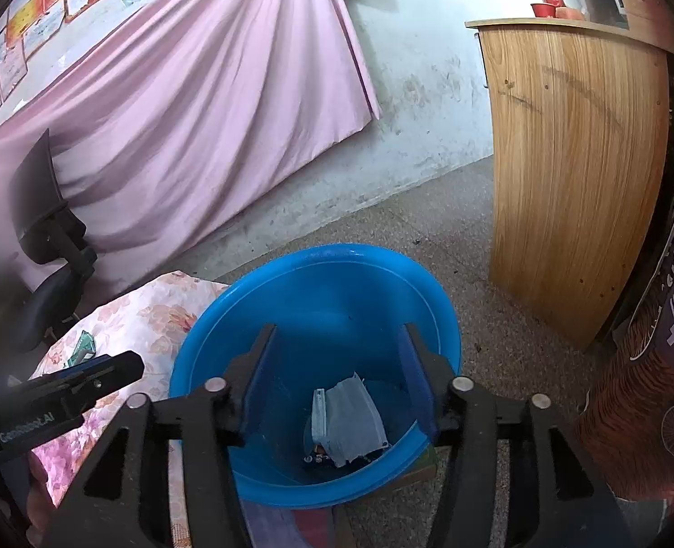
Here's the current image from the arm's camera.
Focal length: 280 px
Q: Using depth, how far is the spot at pixel column 313, row 161 from the spot at pixel column 273, row 73? Round it. Reply in plain English.
A: I get 0.42 m.
Q: Find the distance between the spot at pixel column 142, row 213 and the spot at pixel column 392, row 386. Round it. Reply in plain English.
A: 1.03 m
Q: From this vantage point, how far off is the spot at pixel column 313, row 161? Round it. Reply in plain English.
A: Around 1.10 m.
Q: Tell me which of the spot at pixel column 499, row 68 and the spot at pixel column 142, row 213 sits nearer to the lens. Reply in plain English.
A: I'd say the spot at pixel column 499, row 68.
Q: Tell me which of the spot at pixel column 392, row 386 and the spot at pixel column 118, row 221 sits nearer to the lens. Reply in plain English.
A: The nearer one is the spot at pixel column 392, row 386.
Q: The spot at pixel column 335, row 287 vs the spot at pixel column 273, row 73: is the first one farther from the camera?
A: nope
